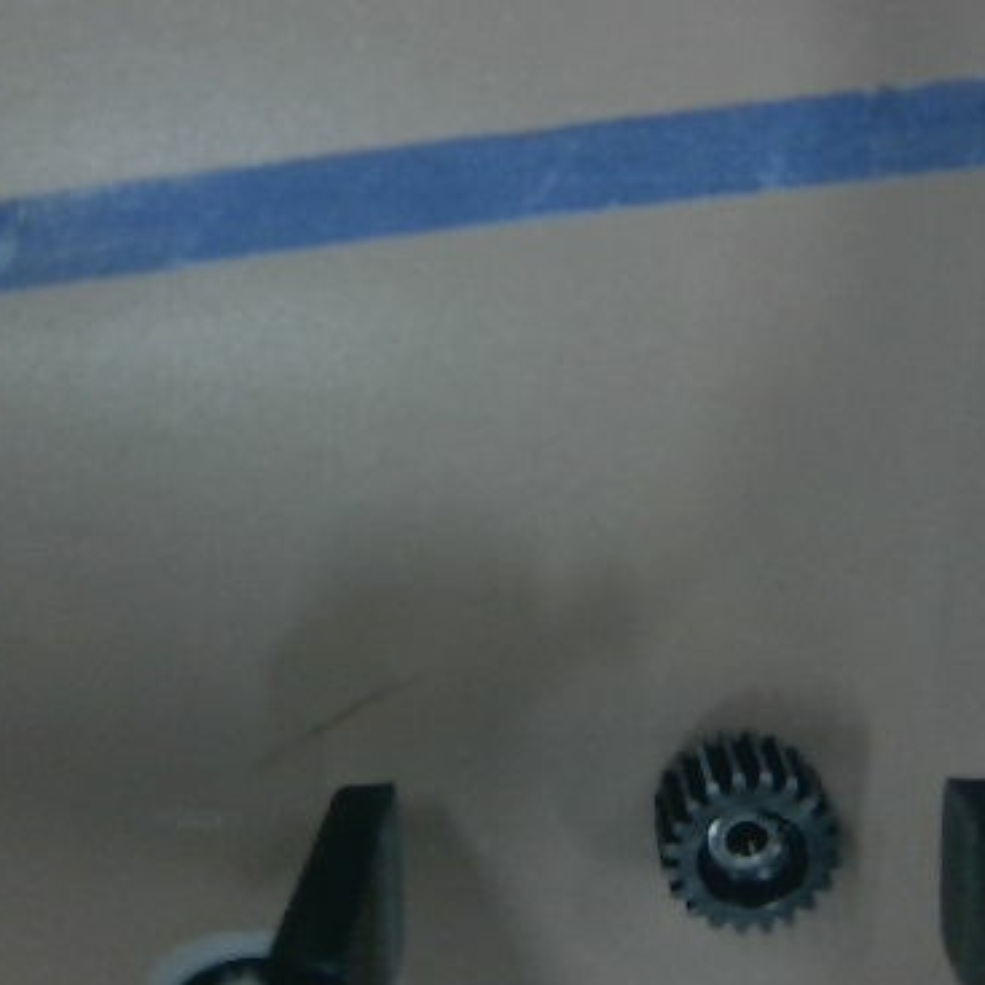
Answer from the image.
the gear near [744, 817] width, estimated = 2.2 cm
